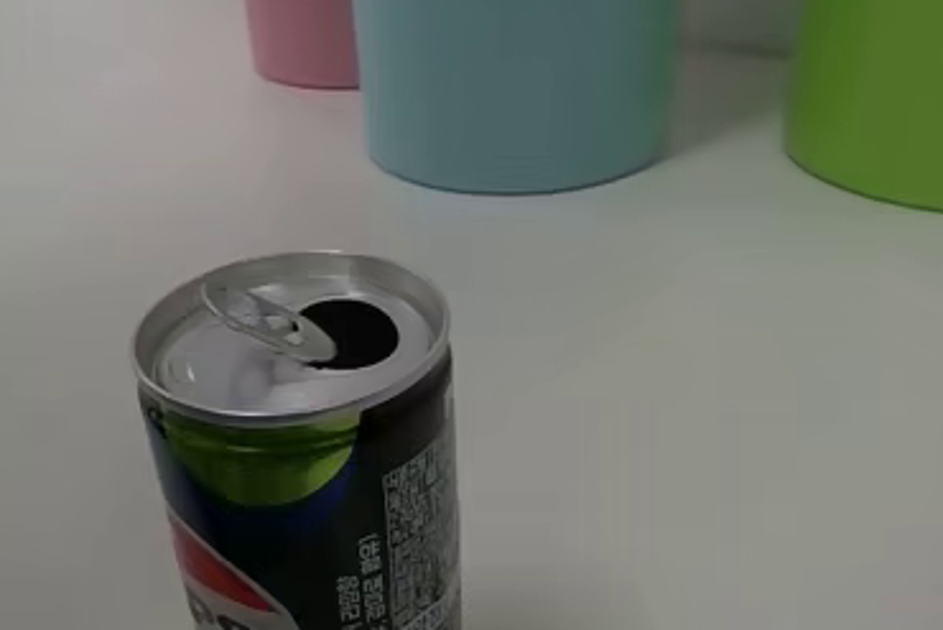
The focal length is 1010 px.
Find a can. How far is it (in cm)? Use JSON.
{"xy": [302, 539], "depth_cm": 15.5}
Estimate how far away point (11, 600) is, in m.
0.262
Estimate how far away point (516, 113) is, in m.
0.427
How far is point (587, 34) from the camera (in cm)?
40.9
